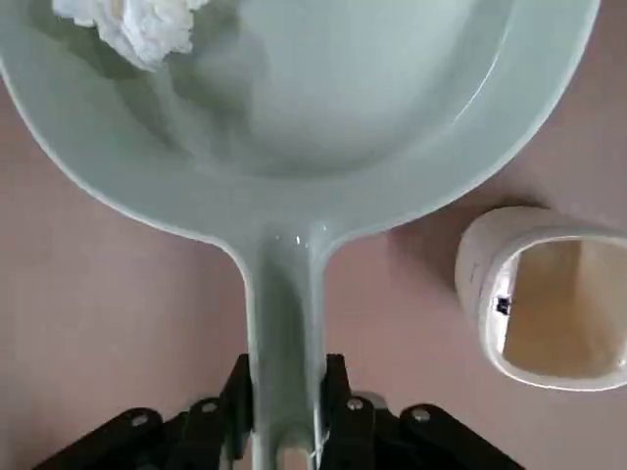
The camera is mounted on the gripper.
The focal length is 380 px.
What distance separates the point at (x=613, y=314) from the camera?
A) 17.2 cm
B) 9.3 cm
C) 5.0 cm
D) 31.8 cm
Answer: D
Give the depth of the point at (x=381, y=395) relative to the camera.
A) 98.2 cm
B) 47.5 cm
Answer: B
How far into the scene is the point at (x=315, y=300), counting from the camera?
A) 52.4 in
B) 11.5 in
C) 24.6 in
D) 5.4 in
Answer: D
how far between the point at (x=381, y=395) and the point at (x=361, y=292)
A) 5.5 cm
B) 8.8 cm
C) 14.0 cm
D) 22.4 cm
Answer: C
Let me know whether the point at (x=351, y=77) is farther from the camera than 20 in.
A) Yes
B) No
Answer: B
